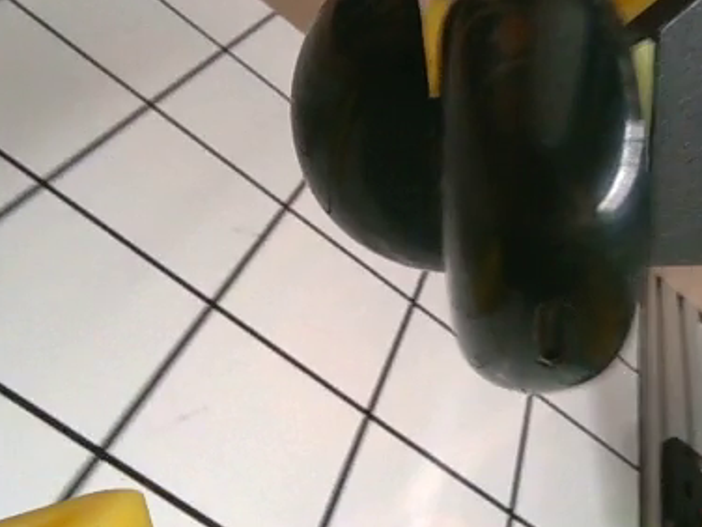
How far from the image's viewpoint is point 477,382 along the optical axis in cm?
45.8

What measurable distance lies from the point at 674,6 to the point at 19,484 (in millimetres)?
276

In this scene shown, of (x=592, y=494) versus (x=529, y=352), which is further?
(x=592, y=494)

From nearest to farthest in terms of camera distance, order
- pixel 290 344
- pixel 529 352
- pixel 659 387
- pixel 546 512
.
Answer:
1. pixel 529 352
2. pixel 290 344
3. pixel 546 512
4. pixel 659 387

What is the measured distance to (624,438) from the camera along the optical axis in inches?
19.97

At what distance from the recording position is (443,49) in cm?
7.9

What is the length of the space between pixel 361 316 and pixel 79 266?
159 millimetres

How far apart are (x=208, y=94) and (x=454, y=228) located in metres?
0.437

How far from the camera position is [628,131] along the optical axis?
67 mm

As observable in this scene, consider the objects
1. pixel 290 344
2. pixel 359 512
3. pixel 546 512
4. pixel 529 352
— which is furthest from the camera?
pixel 546 512

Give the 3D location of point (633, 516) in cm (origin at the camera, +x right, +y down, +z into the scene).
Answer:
(18.2, 16.3, 46.1)

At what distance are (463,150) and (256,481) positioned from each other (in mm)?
290

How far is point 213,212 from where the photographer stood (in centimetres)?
42.4

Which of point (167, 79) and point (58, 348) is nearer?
point (58, 348)

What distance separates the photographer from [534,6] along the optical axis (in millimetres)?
71

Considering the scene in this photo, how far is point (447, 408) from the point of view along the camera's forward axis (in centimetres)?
42.9

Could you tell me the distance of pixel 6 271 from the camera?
1.093ft

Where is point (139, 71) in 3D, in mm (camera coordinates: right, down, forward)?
(-128, -117, 462)

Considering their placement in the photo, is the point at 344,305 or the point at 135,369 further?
the point at 344,305

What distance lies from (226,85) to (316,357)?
0.209m

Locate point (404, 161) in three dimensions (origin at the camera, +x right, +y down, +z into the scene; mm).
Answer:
(7, -13, 92)

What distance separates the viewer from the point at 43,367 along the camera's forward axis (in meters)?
0.316

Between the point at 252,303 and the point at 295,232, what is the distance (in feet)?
0.223
